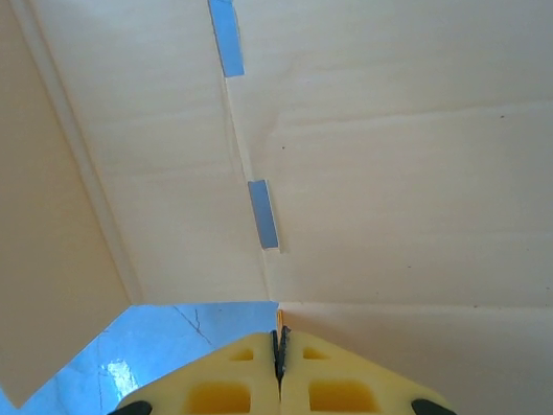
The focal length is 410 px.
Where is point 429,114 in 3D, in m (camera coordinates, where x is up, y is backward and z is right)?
(0.019, -0.083, 0.031)

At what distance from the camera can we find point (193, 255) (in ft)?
0.36

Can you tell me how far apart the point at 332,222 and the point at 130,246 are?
5.7cm

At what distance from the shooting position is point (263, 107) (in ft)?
0.29

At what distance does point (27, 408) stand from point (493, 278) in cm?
15.8

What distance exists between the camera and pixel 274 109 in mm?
89

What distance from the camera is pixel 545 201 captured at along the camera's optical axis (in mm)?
85

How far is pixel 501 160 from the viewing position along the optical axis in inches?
3.31

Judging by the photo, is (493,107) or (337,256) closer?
(493,107)

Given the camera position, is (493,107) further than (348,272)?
No

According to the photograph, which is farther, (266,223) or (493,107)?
(266,223)

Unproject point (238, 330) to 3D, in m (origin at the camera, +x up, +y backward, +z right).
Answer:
(-0.040, -0.133, -0.012)

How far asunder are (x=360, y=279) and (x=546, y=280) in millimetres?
41

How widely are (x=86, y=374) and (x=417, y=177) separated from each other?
130 millimetres

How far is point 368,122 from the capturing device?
86 millimetres

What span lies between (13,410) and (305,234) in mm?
131

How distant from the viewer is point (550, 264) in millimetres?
91

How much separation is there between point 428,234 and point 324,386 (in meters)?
0.04

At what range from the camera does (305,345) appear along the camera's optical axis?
0.08 meters

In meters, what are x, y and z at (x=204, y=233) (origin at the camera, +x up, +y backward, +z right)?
(-0.007, -0.107, -0.019)

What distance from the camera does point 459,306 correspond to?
99 mm
